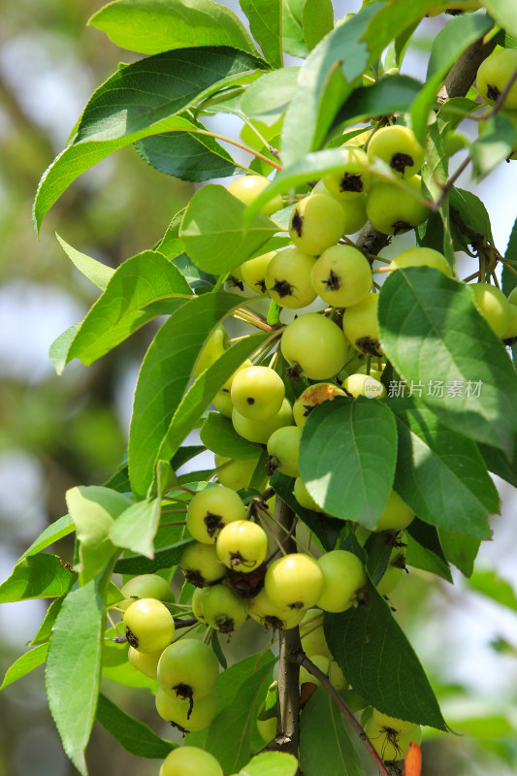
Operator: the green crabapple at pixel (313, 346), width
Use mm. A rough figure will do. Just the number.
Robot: 19
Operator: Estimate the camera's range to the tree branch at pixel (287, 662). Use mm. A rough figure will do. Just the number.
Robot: 345
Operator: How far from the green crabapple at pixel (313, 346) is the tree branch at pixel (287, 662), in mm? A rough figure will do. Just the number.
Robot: 97
